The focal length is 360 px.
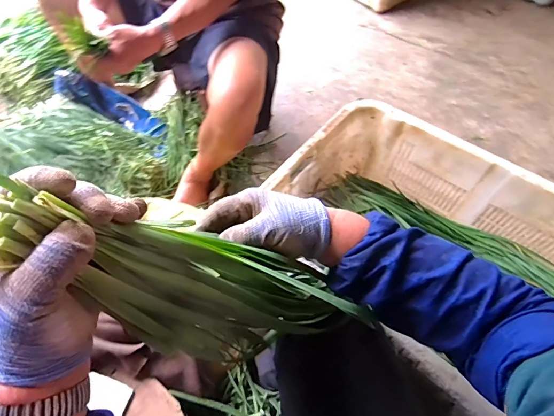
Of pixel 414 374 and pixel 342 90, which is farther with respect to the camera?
pixel 342 90

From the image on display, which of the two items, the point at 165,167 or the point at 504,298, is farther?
the point at 165,167

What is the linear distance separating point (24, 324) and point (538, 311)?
41.9 centimetres

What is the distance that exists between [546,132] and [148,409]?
148.1 centimetres

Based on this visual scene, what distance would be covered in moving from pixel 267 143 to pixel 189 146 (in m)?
0.29

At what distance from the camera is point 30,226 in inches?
7.96

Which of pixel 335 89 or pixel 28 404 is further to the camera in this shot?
pixel 335 89

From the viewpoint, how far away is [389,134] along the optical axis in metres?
0.86

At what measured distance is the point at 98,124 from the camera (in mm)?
1149

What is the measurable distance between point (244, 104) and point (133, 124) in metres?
0.62

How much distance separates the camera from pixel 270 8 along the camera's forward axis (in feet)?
2.95

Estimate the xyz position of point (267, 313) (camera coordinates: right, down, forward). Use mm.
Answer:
(-10, 95, 323)

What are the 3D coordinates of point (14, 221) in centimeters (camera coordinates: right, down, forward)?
(-15.4, 0.8, 19.7)

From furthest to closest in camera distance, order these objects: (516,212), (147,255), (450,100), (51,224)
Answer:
(450,100)
(516,212)
(147,255)
(51,224)

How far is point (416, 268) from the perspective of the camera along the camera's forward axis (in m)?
0.37

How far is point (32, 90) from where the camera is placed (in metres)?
1.20

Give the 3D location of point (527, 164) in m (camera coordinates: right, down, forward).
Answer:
(0.796, -0.139, 1.208)

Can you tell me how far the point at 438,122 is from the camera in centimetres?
130.3

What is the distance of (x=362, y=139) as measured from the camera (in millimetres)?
912

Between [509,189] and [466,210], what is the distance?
0.12 meters

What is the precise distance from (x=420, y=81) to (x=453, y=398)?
126.3 cm

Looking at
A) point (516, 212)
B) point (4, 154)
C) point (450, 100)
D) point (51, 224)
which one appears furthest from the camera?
point (450, 100)

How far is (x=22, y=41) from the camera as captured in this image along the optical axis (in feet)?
3.89
